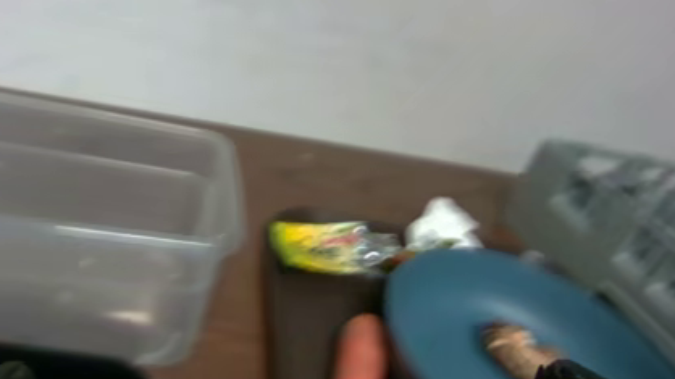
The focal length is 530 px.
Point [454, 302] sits 16.2 inches from the camera.
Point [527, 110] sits 28.2 inches from the camera.
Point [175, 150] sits 13.6 inches from the camera.
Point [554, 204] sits 21.8 inches from the camera.
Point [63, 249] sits 8.9 inches from the camera.
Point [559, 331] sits 16.4 inches from the camera.
